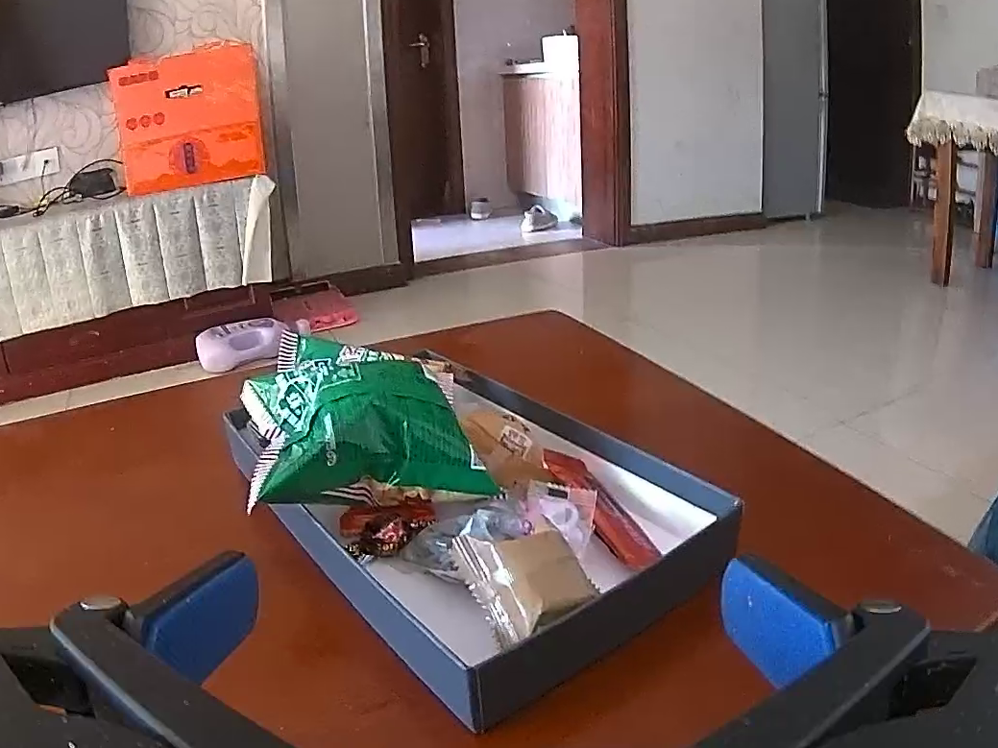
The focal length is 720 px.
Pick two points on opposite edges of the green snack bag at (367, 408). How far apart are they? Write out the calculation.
Real size ≈ 6.7 cm
Edges: (364, 360), (372, 480)
Size in pixels = √((372 − 364)² + (480 − 360)²) = 120 px
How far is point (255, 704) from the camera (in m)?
0.302
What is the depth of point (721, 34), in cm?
299.5
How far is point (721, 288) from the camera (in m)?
2.504
